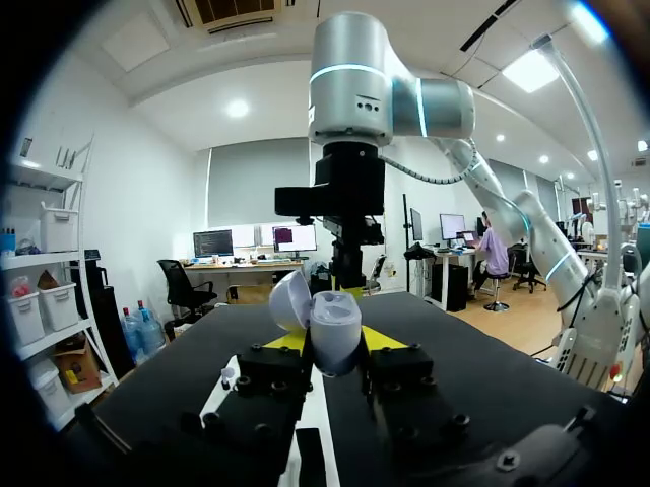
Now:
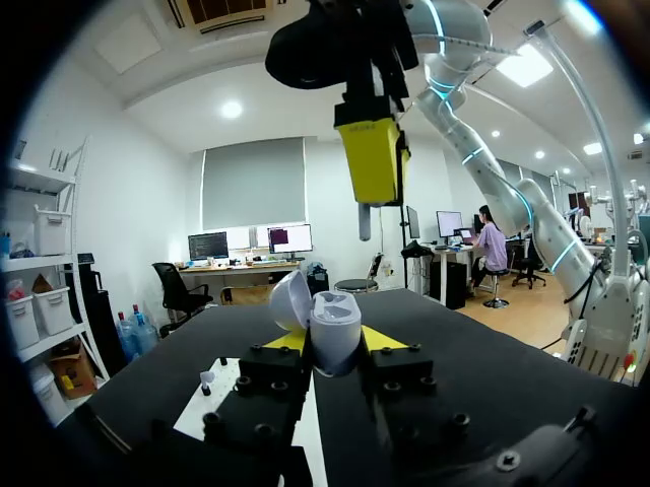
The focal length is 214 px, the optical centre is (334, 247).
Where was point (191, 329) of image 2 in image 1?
[201, 328]
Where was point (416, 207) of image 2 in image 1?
[420, 209]
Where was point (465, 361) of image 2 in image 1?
[458, 362]
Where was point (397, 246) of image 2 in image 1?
[400, 247]
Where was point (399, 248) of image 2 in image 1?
[402, 249]
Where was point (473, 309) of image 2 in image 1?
[473, 312]
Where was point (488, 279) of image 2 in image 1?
[489, 282]
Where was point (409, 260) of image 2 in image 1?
[412, 261]
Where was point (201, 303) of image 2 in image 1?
[205, 300]
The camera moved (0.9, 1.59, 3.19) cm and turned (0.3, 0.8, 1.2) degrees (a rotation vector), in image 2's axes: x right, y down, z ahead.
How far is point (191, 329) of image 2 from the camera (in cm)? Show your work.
Same point in image 1: (201, 328)
Lens distortion: too large to triangulate
Estimated depth ≈ 41.1 cm
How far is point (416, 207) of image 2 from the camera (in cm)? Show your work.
Same point in image 1: (420, 209)
Lens distortion: small
Corrected for the turn = (420, 209) rotated by (-0.3, -0.8, -1.2) degrees = (416, 209)
Disparity in y = 209 − 207 = 2 px, too small to triangulate
Estimated depth ≈ 292.3 cm
